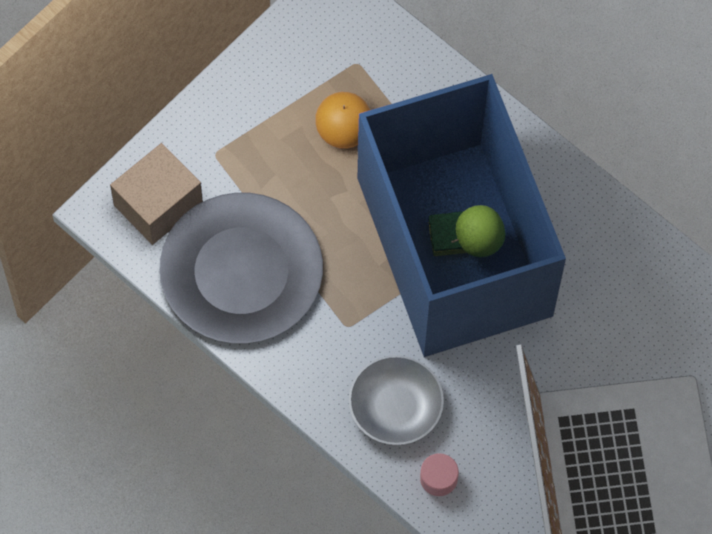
Prompt: teleop here, will the bowl near column 396, row 400 fit between the pads at 0.8 feet open? (yes/no)
Response: yes

Prompt: teleop here, will the cylinder near column 439, row 475 fit between the pads at 0.075 feet open? (yes/no)
Response: no

Prompt: teleop here, will the box near column 156, row 193 fit between the pads at 0.26 feet open? (yes/no)
Response: no

Prompt: teleop here, will the plate near column 241, row 268 fit between the pads at 0.5 feet open? (yes/no)
Response: no

Prompt: Depth estimate for the plate near column 241, row 268, please.
Response: 12.7 feet

Prompt: Estimate, in the real 3D scene, the distance from the box near column 156, row 193 to the cylinder near column 439, row 475.
Response: 1.9 feet

Prompt: Could you estimate how far the bowl near column 396, row 400 is from the camera?
Response: 12.5 feet

